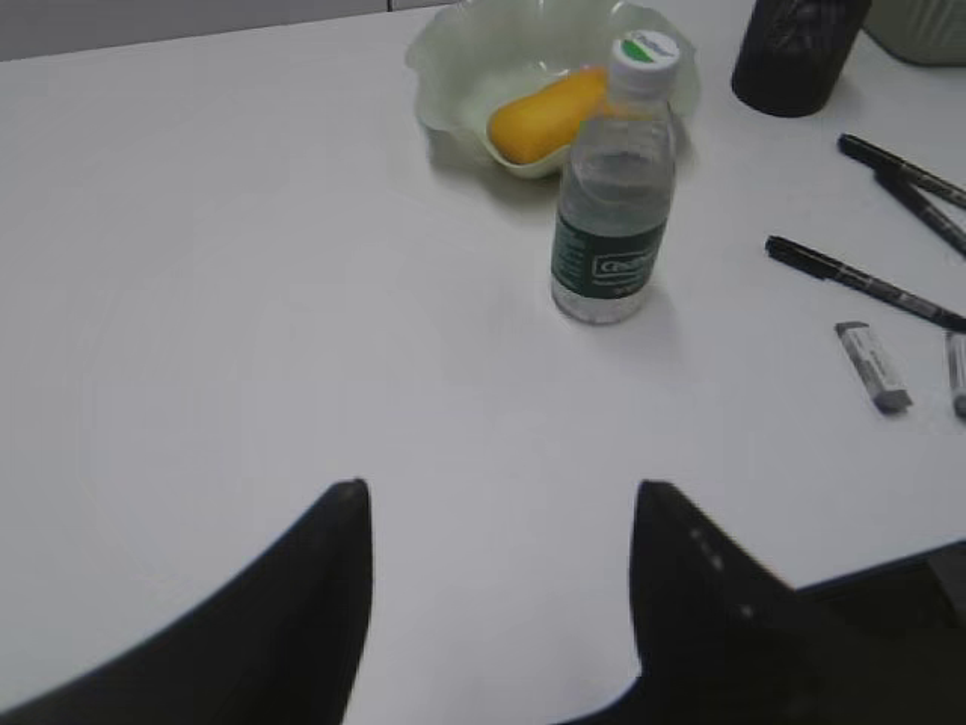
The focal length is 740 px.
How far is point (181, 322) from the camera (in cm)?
45.0
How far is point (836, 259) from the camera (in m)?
0.489
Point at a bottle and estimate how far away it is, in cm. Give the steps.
Location: (619, 172)
Endpoints: (564, 168), (673, 186)
Apparent size = sqrt((673 - 564)^2 + (186 - 168)^2) = 110 px
True size: about 5.6 cm
Distance = focal length * true size / apparent size = 740 * 5.6 / 110 = 37.7 cm
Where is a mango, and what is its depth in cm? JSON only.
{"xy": [532, 127], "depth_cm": 50.3}
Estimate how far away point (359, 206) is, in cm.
51.5
